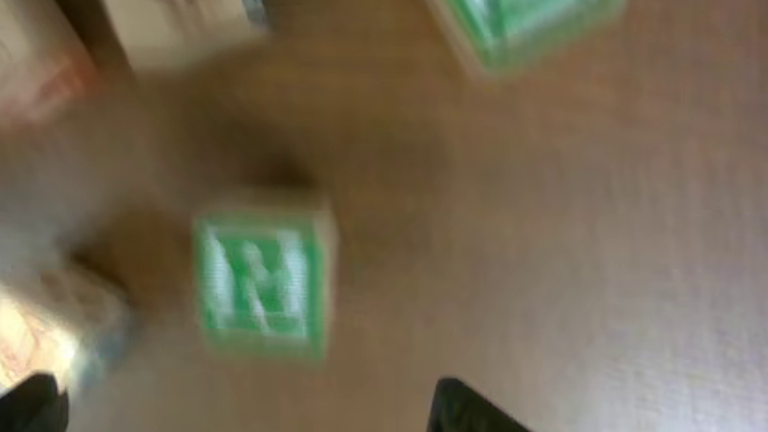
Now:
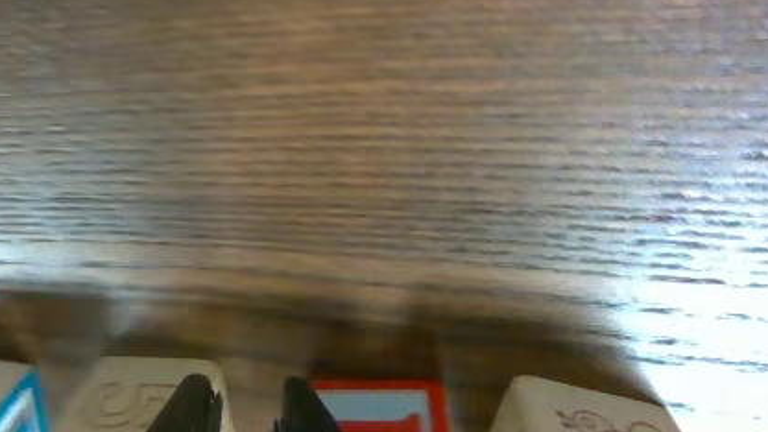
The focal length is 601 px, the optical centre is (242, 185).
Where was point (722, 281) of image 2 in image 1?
out of view
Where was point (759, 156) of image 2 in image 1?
out of view
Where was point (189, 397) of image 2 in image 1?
on the gripper
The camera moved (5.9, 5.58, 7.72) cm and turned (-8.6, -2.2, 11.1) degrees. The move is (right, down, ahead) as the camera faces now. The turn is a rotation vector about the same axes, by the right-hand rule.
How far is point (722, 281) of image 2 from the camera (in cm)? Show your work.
Same point in image 1: out of view, so can't triangulate
Depth by eye ~ 10.1 cm
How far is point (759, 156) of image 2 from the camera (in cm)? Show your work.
Same point in image 1: out of view, so can't triangulate
Depth by eye ~ 9.3 cm
